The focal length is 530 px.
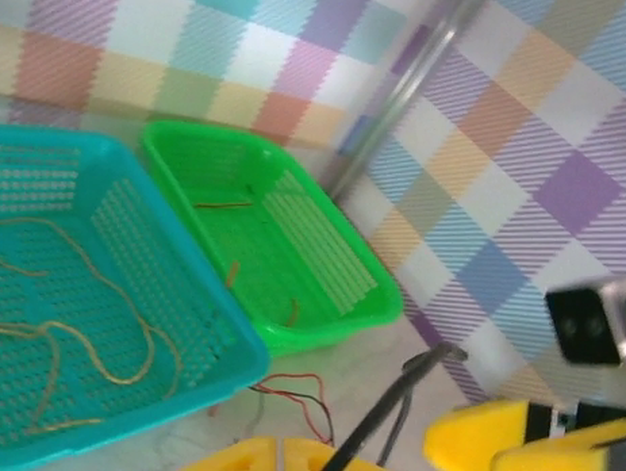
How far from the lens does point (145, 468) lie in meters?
0.445

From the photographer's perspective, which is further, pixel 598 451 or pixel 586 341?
pixel 586 341

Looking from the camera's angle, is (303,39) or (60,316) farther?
(303,39)

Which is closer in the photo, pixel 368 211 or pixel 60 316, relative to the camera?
pixel 60 316

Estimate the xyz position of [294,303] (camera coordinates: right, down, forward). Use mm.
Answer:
(-26, 93, 720)

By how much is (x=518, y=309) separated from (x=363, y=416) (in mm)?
323

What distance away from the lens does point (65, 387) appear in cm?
45.6

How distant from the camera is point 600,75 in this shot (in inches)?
29.66

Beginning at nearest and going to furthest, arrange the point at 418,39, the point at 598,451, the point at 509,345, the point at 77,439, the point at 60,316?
the point at 598,451 < the point at 77,439 < the point at 60,316 < the point at 509,345 < the point at 418,39

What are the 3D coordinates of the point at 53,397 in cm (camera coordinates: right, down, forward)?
(-22.8, 14.2, 44.2)

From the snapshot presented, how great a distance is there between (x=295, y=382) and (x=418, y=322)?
37.7 cm

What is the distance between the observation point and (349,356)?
71.3 centimetres

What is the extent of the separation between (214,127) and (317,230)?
212mm

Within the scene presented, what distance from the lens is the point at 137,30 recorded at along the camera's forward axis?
2.087 ft

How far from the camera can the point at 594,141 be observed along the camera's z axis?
2.483ft

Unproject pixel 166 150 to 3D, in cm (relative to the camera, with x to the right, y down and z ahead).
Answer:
(-20.1, -11.6, 72.5)

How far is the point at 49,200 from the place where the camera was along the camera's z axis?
1.941ft

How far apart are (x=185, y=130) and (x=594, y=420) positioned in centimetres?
61.7

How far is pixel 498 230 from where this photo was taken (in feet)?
2.771

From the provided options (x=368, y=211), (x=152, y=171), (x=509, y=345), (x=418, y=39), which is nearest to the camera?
(x=152, y=171)

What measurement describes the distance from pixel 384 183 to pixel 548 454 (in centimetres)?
82.2

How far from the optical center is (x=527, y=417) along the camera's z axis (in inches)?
10.82

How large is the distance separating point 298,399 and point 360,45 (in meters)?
0.549
